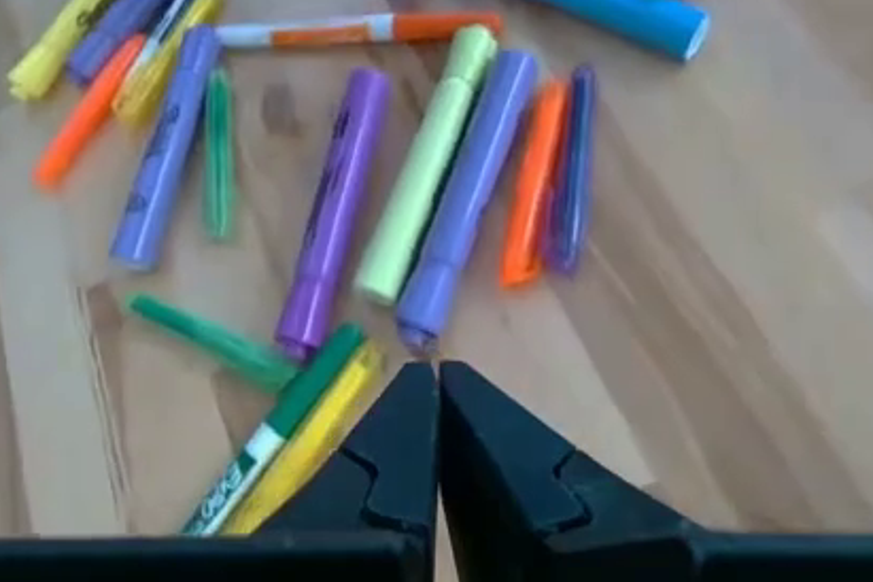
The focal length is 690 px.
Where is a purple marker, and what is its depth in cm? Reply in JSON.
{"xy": [360, 120], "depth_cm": 27.7}
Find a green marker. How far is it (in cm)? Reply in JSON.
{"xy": [394, 245], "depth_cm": 25.3}
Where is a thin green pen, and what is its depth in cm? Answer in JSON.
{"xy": [219, 124], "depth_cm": 30.7}
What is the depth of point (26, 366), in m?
0.30
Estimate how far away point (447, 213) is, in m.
0.25
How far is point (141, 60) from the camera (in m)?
0.33
